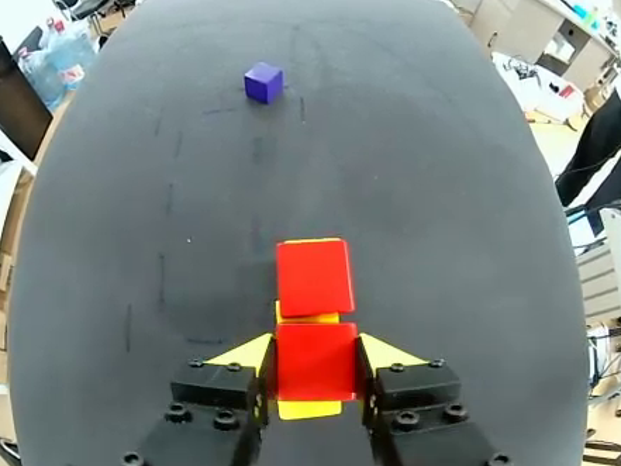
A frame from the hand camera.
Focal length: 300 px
how far between the red cube at (316, 368) and the point at (549, 276) 0.310 meters
how far between the point at (144, 342) and the point at (254, 190) 0.167 meters
how far between the point at (358, 80) and the point at (338, 89) 0.033 meters
how far between the point at (506, 349) and the point at (99, 65) 0.657 meters
How far into the scene is the point at (99, 65), counting from the camera? 0.327 meters
Which is closer: the point at (144, 342), the red cube at (316, 368)? the red cube at (316, 368)
What is the depth value of the point at (358, 80)? 0.328 meters
Give me the depth of the point at (338, 89). 0.320 meters
